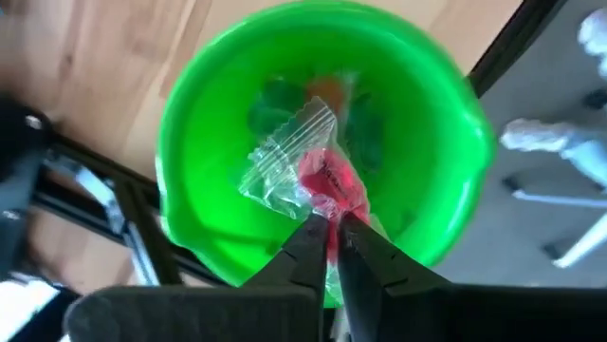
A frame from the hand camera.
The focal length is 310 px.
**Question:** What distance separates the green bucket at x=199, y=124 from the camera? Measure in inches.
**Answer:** 7.0 inches.

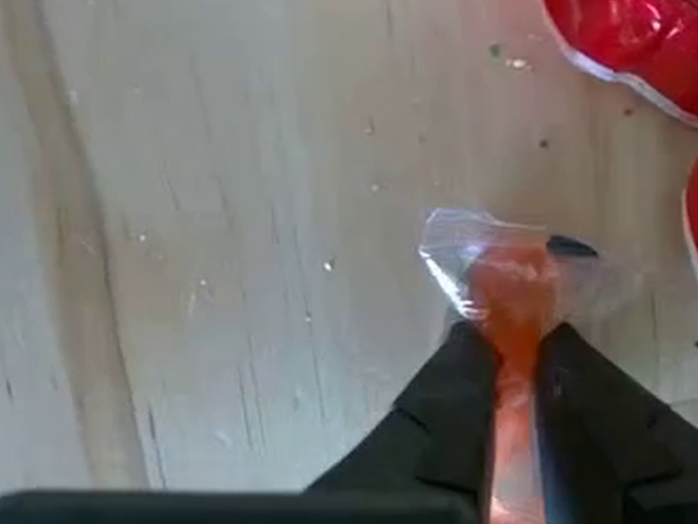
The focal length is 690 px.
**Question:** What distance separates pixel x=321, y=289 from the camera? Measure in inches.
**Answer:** 4.2 inches.

